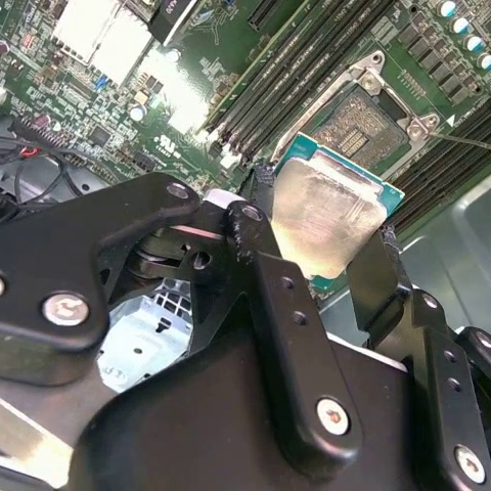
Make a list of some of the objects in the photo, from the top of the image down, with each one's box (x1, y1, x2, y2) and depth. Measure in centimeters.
black RAM slot: [243, 0, 394, 158]; 26.6 cm
black RAM slot: [230, 0, 366, 148]; 23.9 cm
black RAM slot: [213, 0, 346, 135]; 24.3 cm

